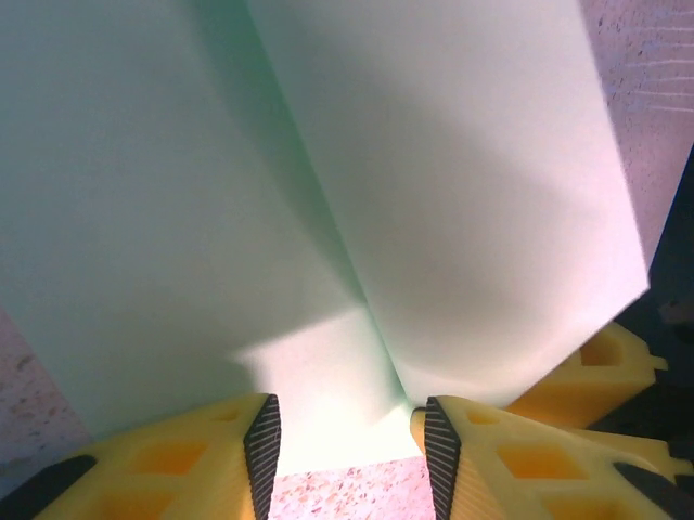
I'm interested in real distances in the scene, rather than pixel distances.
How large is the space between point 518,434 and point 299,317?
51 millimetres

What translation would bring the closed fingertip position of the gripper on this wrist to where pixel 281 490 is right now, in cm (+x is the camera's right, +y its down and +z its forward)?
(-1.9, 2.8, 1.9)

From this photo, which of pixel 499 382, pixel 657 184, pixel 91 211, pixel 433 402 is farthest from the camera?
pixel 657 184

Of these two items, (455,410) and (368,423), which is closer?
(455,410)

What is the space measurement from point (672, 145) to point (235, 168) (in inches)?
17.40

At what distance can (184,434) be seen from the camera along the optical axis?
0.069 metres

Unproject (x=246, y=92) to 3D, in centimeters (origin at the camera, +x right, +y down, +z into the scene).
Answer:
(-1.7, -2.9, 7.2)

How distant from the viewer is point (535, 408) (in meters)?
0.127

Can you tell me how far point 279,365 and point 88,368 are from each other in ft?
0.133

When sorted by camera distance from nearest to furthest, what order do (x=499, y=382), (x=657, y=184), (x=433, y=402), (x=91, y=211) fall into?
1. (x=91, y=211)
2. (x=433, y=402)
3. (x=499, y=382)
4. (x=657, y=184)

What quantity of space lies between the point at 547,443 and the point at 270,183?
0.216ft

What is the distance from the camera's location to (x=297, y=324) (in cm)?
9.8

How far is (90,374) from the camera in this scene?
6.7 centimetres

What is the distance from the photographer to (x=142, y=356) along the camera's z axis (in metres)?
0.073

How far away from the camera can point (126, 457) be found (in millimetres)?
62

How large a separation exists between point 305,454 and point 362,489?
0.043 m

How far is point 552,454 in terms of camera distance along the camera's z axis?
0.217ft

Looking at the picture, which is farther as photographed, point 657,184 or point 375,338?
point 657,184

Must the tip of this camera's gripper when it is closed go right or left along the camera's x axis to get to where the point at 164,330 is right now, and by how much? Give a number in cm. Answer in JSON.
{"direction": "left", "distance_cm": 3.4}

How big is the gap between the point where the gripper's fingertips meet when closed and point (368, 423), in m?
0.045

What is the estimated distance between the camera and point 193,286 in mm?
76

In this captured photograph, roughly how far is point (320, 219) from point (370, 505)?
0.117 m

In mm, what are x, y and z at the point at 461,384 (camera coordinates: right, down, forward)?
(32, 35, 117)

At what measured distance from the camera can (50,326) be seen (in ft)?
0.200

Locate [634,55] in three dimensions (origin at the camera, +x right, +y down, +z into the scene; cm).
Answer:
(15.1, -10.7, 21.8)

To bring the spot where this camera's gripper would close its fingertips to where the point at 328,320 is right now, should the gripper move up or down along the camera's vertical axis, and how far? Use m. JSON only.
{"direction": "up", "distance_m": 0.019}

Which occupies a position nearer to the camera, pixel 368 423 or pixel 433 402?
pixel 433 402
